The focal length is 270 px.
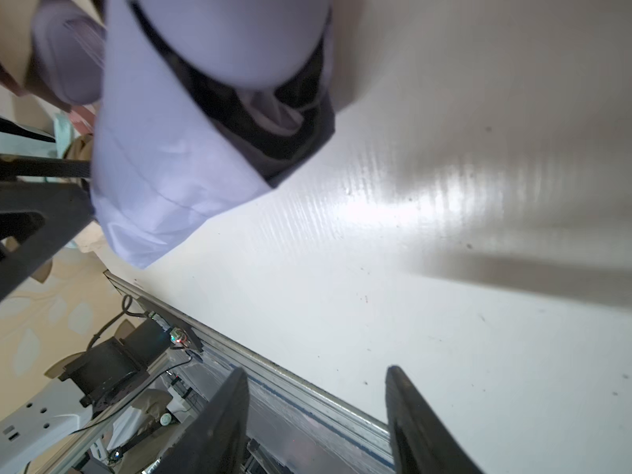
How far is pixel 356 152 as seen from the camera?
0.097m

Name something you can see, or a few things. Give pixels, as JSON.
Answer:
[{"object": "lilac umbrella", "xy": [241, 40]}]

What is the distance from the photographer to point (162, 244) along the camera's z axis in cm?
11.0

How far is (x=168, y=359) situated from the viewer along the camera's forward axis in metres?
0.516

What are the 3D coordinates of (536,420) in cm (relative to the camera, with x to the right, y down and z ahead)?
(10.1, 7.9, 12.4)

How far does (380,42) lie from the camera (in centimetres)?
7.4

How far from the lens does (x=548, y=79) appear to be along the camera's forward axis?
0.061m

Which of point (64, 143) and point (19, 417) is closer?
point (64, 143)

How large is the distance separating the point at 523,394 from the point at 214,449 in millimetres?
129

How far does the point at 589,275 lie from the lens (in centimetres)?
8.0

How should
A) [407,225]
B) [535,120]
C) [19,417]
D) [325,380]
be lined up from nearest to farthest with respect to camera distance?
[535,120]
[407,225]
[325,380]
[19,417]

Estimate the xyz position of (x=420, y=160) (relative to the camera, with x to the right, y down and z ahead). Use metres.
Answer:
(0.034, -0.023, 0.087)

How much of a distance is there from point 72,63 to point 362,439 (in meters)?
0.323

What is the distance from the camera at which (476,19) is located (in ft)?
0.204

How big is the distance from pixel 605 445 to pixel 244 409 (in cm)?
14.7

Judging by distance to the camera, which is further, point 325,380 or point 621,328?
point 325,380

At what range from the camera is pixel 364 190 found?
104 millimetres

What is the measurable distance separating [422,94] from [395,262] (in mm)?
63
